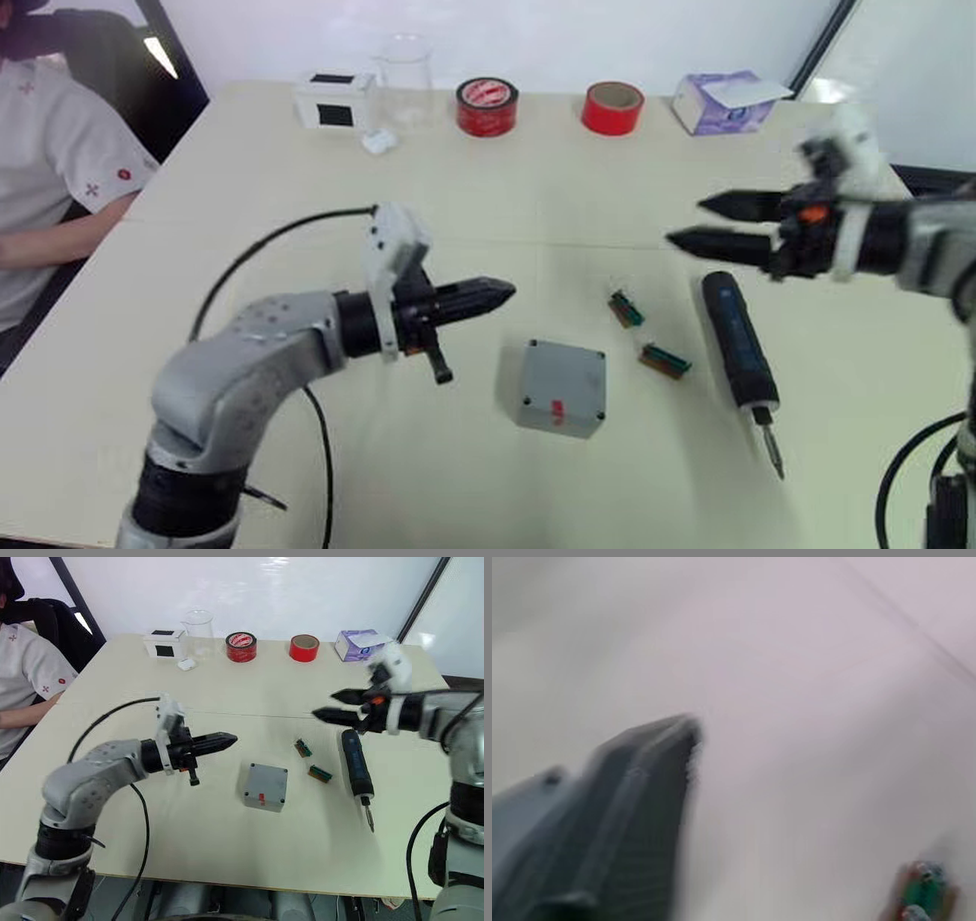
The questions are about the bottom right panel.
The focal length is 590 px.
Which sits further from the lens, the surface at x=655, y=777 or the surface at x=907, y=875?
The surface at x=907, y=875.
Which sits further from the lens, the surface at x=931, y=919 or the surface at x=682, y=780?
The surface at x=931, y=919.
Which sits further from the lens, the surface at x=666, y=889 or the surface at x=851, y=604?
The surface at x=851, y=604.
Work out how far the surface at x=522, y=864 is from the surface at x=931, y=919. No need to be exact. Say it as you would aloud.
Nineteen centimetres.
